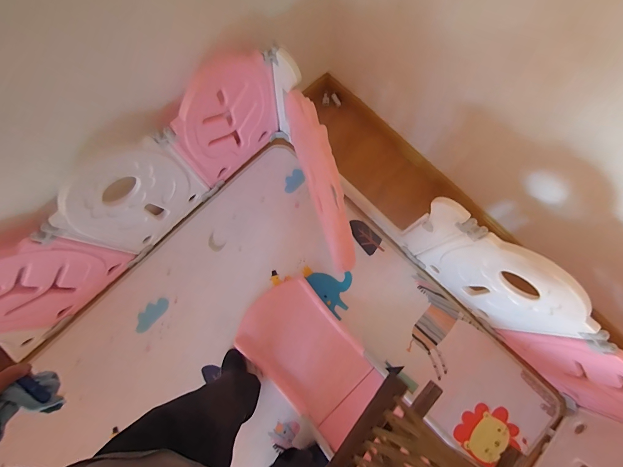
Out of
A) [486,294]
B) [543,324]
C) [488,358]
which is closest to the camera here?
[543,324]

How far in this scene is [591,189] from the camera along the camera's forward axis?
3.168 feet

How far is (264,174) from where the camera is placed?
54.04 inches

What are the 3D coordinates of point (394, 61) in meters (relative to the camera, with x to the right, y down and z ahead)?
(0.311, -0.640, 1.200)

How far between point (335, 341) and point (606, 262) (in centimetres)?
93.8

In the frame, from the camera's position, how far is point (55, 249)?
890 millimetres

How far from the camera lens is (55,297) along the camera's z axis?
105.4 cm

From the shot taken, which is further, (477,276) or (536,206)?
(536,206)

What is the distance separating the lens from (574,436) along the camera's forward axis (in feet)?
3.590

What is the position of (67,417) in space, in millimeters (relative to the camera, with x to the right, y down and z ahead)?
(-844, 636, 1110)

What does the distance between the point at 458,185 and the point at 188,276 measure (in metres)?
1.140

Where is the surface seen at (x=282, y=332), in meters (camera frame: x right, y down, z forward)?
(-0.114, 0.388, 1.256)

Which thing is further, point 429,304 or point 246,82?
point 429,304

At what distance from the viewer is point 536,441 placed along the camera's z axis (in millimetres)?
1173

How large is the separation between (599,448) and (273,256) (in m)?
1.245

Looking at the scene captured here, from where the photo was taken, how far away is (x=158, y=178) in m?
1.005

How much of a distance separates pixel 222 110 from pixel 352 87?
2.120 feet

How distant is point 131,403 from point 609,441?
5.178ft

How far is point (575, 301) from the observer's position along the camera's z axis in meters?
0.731

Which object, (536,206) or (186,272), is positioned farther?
(186,272)

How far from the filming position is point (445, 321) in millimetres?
1255

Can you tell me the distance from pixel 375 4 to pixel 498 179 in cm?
75.3

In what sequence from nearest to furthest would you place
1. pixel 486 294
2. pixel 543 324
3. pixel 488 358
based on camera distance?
pixel 543 324 → pixel 486 294 → pixel 488 358
